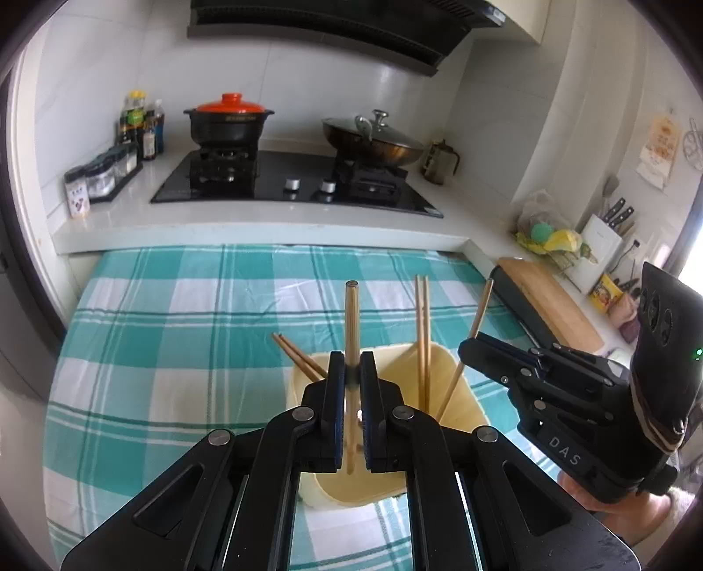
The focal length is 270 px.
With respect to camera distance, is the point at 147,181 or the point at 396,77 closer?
the point at 147,181

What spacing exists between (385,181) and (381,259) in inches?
12.41

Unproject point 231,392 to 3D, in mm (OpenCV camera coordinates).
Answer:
(-144, 124, 295)

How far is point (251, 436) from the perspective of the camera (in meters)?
0.070

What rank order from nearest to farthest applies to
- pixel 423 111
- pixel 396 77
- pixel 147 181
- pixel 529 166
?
pixel 147 181 < pixel 529 166 < pixel 396 77 < pixel 423 111

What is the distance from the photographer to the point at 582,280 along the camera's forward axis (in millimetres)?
667

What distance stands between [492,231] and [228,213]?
769 millimetres

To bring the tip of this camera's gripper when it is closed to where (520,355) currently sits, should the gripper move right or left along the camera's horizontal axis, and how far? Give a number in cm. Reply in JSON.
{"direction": "right", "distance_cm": 10.6}

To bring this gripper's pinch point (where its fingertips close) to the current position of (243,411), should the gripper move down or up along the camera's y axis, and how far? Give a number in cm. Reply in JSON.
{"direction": "down", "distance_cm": 10.8}

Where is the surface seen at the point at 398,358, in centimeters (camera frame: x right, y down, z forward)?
(4.8, 6.6, 25.9)

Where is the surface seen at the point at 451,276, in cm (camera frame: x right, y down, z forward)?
(24.1, -3.6, 61.2)

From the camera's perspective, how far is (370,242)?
1.941 feet

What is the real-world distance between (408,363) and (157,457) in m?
0.301

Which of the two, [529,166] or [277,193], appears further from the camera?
[529,166]

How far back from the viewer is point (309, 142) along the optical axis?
0.924 m

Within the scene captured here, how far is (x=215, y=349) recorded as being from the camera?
1.087ft

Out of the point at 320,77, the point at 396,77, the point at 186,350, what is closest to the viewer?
the point at 186,350

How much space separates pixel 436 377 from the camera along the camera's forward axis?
259 mm

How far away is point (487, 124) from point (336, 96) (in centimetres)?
57.4

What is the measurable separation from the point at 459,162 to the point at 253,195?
0.834 metres

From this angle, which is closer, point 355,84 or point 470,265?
point 470,265

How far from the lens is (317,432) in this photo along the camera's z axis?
74 millimetres

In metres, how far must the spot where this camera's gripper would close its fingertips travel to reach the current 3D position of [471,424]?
0.171

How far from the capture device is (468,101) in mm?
839

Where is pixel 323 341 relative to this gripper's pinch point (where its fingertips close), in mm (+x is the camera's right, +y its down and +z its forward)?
(-37, 39, 260)

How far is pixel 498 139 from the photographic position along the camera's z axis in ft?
2.478

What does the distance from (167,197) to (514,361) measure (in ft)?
2.141
